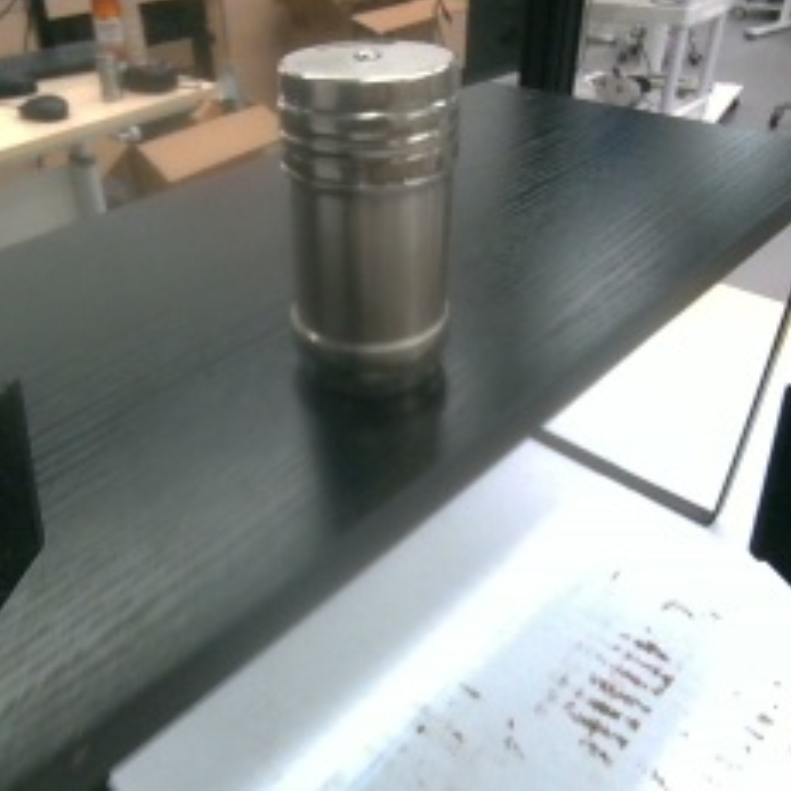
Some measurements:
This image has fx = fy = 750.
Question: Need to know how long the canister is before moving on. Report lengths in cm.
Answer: 8

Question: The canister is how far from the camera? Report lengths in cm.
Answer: 16

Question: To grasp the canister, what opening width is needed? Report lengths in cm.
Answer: 4

